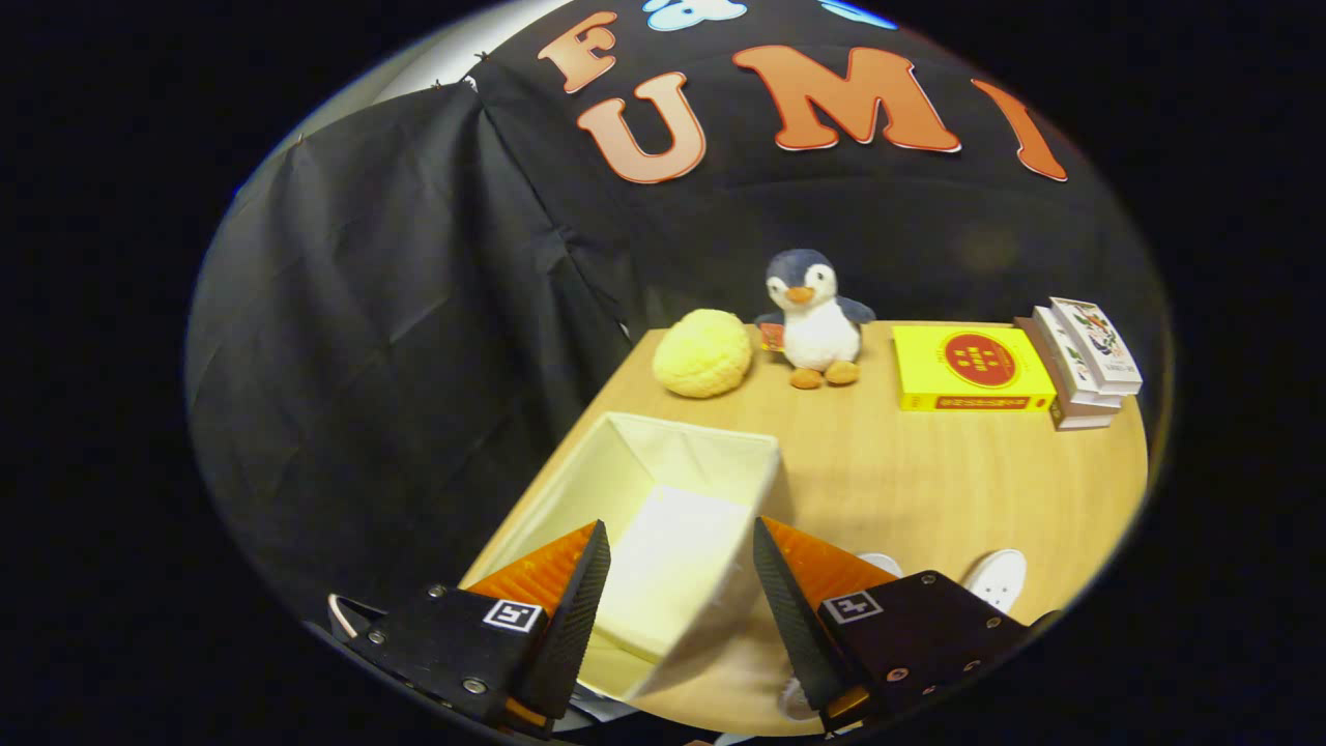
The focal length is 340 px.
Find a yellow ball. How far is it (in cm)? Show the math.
Pixel: (701, 352)
Edge pixels: (661, 339), (750, 369)
Apparent size = √((750 − 661)² + (369 − 339)²) = 94 px
Real size ≈ 15.0 cm
Distance = focal length × real size ÷ apparent size = 340 × 15.0 ÷ 94 = 54.3 cm
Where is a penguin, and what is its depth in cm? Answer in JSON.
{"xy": [814, 320], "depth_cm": 44.9}
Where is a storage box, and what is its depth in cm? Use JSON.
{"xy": [664, 518], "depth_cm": 38.8}
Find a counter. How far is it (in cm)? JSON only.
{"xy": [912, 478], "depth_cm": 30.8}
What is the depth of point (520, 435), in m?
0.848
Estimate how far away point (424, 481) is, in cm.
61.6
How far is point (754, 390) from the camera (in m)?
0.529
